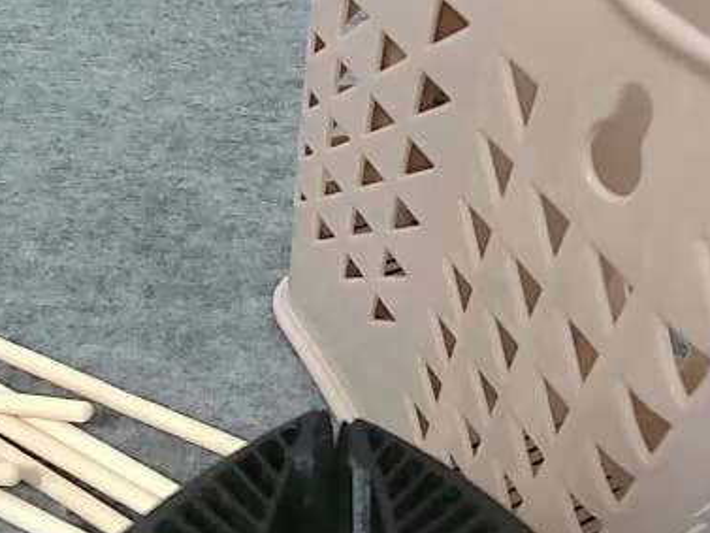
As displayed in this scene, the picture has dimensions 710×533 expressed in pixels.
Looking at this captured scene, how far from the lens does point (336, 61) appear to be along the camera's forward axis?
0.627ft

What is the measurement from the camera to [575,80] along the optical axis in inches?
4.94

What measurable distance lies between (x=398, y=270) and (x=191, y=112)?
0.541 feet

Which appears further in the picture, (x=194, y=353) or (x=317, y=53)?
(x=194, y=353)

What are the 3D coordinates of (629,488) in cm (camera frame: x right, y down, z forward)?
(4.7, 3.8, 14.3)

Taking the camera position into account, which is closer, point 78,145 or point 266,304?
point 266,304

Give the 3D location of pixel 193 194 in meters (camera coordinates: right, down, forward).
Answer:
(-0.056, -0.025, 0.299)

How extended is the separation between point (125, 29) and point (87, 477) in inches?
8.69

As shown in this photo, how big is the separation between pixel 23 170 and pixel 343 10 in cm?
15.9

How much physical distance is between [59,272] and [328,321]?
0.09m

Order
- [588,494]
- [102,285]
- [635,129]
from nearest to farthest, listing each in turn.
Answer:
[635,129]
[588,494]
[102,285]

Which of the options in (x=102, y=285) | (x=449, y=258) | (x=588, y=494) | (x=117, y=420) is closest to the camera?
(x=588, y=494)

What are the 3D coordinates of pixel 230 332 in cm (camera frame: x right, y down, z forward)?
(-3.7, 2.0, 25.7)

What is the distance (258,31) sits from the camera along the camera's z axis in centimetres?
38.3

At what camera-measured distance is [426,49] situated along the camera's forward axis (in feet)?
0.52

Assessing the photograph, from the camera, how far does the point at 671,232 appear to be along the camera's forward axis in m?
0.12

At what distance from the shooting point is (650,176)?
0.12 m

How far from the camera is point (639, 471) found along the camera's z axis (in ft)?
0.45

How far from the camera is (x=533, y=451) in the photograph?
0.547ft

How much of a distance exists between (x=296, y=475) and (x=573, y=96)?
6.9cm

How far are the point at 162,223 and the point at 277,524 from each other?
0.19m

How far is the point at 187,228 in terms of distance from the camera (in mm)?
286
